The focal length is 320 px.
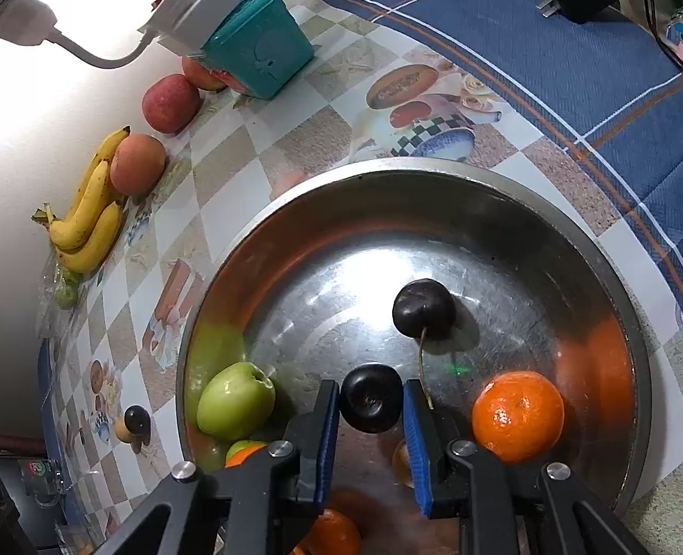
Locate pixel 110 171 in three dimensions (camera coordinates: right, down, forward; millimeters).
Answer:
(-272, -130, 285)

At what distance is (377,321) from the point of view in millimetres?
155

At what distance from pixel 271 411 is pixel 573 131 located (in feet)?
0.779

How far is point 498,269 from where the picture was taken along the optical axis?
0.131m

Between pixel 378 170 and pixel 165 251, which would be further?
pixel 165 251

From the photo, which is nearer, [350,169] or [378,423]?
[378,423]

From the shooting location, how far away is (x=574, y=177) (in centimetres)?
12.4

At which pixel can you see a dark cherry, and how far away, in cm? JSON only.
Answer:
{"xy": [372, 406], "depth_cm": 10.8}

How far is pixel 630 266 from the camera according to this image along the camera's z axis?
0.102 metres

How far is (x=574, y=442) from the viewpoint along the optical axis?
0.094 meters

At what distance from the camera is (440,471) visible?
67 mm

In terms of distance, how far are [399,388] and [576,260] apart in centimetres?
8.3

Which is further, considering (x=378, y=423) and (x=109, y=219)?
(x=109, y=219)

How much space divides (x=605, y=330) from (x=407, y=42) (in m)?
0.240

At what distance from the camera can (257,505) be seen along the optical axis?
0.178ft

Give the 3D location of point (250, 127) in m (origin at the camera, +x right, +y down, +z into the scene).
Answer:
(-0.081, -0.132, 0.248)

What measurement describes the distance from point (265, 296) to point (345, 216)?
2.61 inches

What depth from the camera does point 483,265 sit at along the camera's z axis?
13.5 cm
